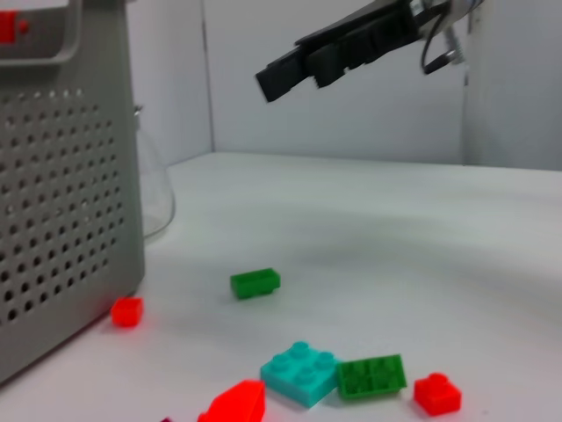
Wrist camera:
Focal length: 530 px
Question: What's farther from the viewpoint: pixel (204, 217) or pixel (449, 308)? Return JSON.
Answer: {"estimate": "pixel (204, 217)"}

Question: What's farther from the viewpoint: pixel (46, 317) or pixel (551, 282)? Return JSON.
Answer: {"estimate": "pixel (551, 282)"}

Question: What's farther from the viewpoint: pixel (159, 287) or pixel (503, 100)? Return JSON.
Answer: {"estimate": "pixel (503, 100)"}

